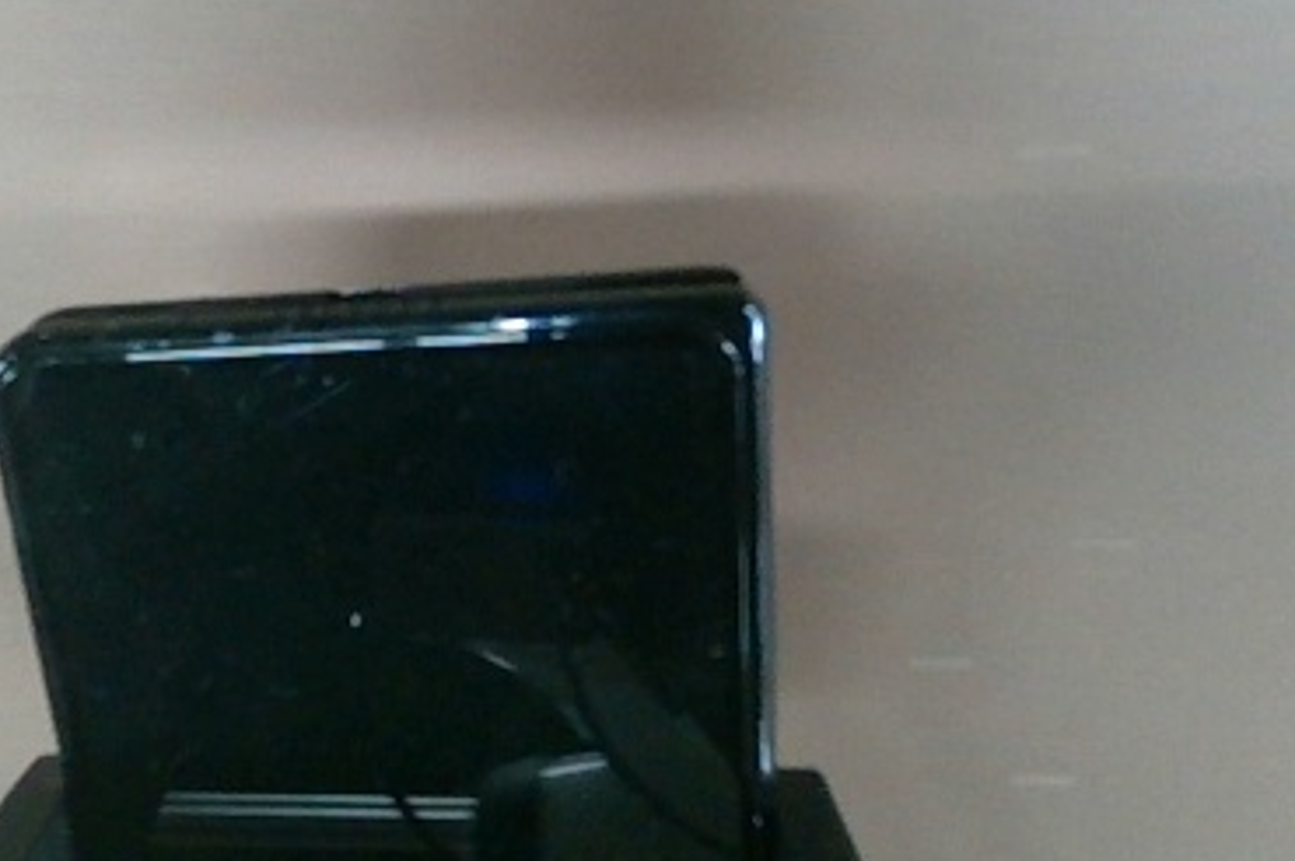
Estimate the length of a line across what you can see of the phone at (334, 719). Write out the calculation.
Physical span ~ 7.2 cm
Opposite edges: (59, 724), (769, 712)
Span in the image = sqrt((769 - 59)**2 + (724 - 712)**2) = 710 px
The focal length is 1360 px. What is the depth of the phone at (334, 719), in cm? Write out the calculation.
Depth = focal length * physical span / span in the image = 1360 * 7.2 / 710 = 13.8 cm
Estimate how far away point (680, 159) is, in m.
0.193
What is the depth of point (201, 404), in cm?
12.5
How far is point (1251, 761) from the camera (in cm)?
21.3
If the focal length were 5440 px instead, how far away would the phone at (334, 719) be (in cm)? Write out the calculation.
Depth = focal length * physical span / span in the image = 5440 * 7.2 / 710 = 55.2 cm
